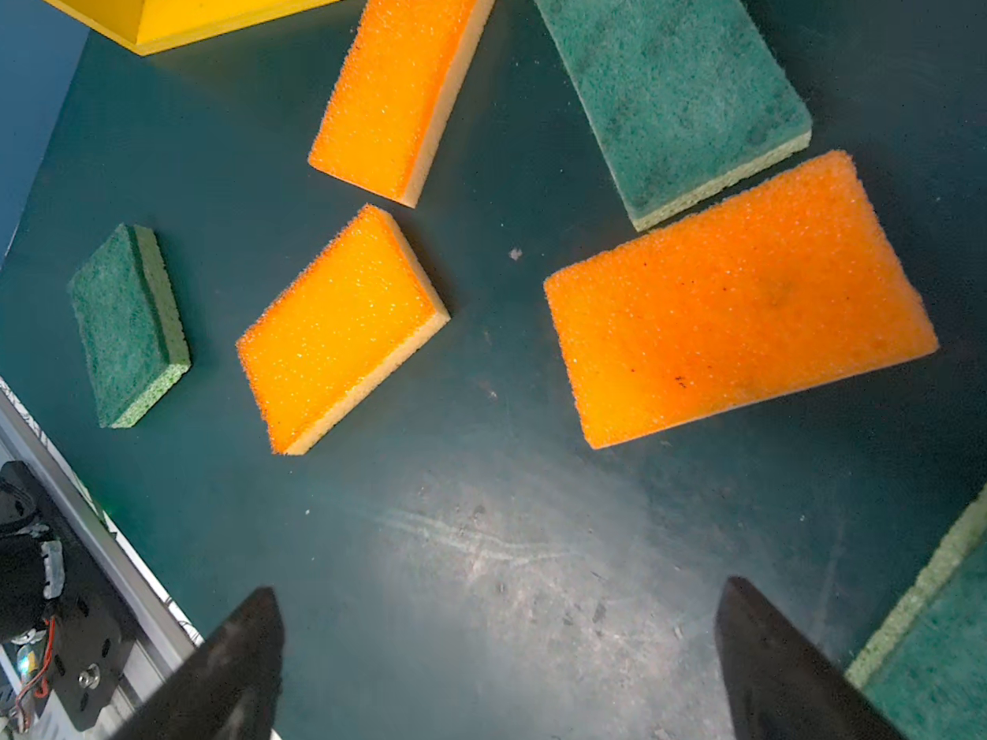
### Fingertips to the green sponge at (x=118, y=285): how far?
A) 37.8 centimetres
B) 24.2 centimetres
A) 37.8 centimetres

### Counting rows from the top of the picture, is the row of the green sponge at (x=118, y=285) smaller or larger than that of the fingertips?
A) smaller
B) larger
A) smaller

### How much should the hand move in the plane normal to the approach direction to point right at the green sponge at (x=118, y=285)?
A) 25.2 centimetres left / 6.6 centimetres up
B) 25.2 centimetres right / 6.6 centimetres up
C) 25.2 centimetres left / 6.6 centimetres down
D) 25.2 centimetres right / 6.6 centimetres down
C) 25.2 centimetres left / 6.6 centimetres down

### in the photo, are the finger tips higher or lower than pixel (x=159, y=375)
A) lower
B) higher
A) lower

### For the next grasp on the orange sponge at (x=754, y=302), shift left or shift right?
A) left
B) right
B) right

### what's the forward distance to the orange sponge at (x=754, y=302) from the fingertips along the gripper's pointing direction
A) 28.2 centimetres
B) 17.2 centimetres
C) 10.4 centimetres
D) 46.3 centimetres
C) 10.4 centimetres

